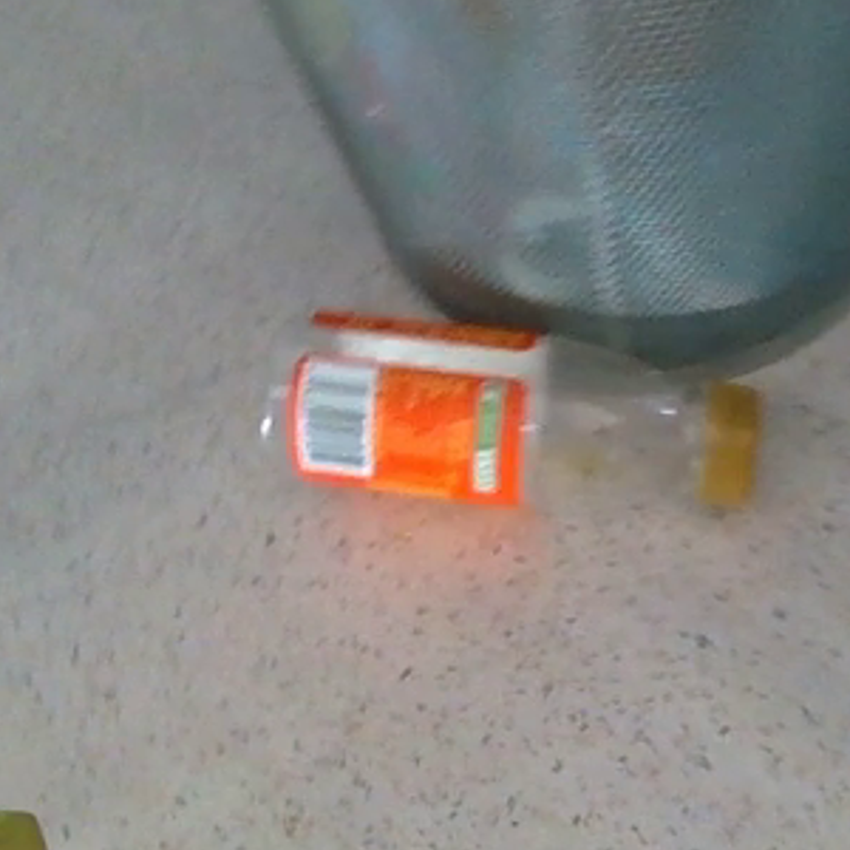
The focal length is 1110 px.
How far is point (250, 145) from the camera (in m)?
0.488
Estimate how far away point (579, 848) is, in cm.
33.1
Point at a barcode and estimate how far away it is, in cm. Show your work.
Location: (338, 398)
Opposite edges: (333, 473), (339, 363)
Size in the image = √((339 - 333)² + (473 - 363)²) = 110 px
Real size ≈ 3.6 cm
Depth = focal length · real size / size in the image = 1110 · 3.6 / 110 = 36.3 cm
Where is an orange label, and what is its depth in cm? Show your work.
Location: (406, 429)
Opposite edges: (290, 415), (520, 444)
Size in the image = √((520 - 290)² + (444 - 415)²) = 232 px
Real size ≈ 7.4 cm
Depth = focal length · real size / size in the image = 1110 · 7.4 / 232 = 35.4 cm
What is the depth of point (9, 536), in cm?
40.9
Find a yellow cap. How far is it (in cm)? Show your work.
Location: (735, 406)
Opposite edges: (726, 509), (735, 384)
Size in the image = √((735 - 726)² + (509 - 384)²) = 125 px
Real size ≈ 4.0 cm
Depth = focal length · real size / size in the image = 1110 · 4.0 / 125 = 35.5 cm
